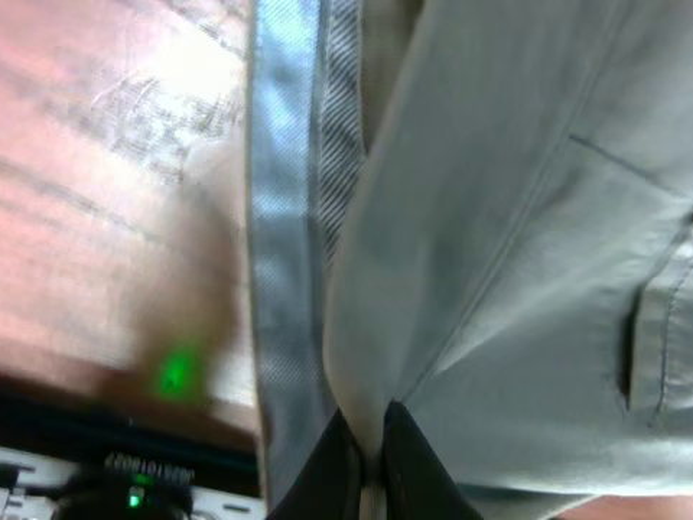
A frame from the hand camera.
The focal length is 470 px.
<question>From this vantage point, how far off is the surface at [322, 447], in cm?</question>
<answer>7.2 cm.</answer>
<question>Estimate depth: the surface at [680, 257]. I need it in cm.</question>
<answer>19.2 cm.</answer>
<question>How much distance separates the camera from the surface at [455, 98], in cm?</question>
<answer>14.7 cm.</answer>
